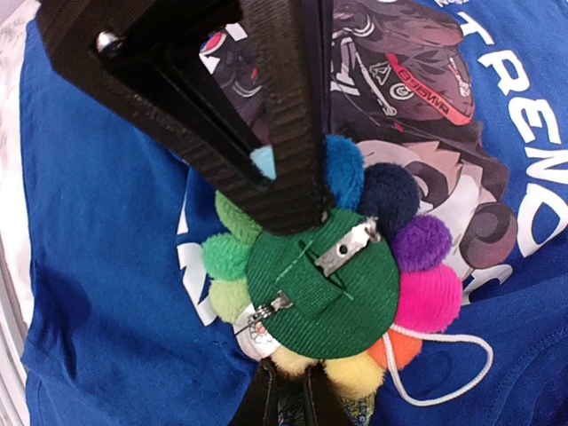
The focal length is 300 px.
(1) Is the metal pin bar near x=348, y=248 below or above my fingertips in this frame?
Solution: In the frame, the metal pin bar near x=348, y=248 is above the fingertips.
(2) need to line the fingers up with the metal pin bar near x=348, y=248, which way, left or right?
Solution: Right, that's it.
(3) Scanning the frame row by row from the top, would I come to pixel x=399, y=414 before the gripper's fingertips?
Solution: No.
